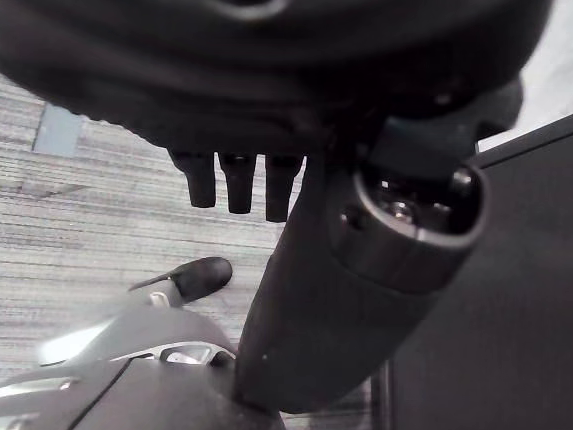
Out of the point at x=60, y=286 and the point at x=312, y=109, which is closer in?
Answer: I'd say the point at x=312, y=109.
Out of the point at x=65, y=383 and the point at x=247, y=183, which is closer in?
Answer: I'd say the point at x=65, y=383.
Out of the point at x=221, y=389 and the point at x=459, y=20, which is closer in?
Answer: I'd say the point at x=459, y=20.
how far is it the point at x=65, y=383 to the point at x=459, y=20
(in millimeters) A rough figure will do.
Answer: The distance is about 137 mm.
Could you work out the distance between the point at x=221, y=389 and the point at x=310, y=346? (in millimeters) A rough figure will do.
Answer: 57 mm or so.
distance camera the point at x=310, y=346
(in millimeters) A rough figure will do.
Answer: About 77 mm from the camera.
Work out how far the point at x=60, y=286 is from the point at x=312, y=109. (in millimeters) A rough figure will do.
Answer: I get 676 mm.
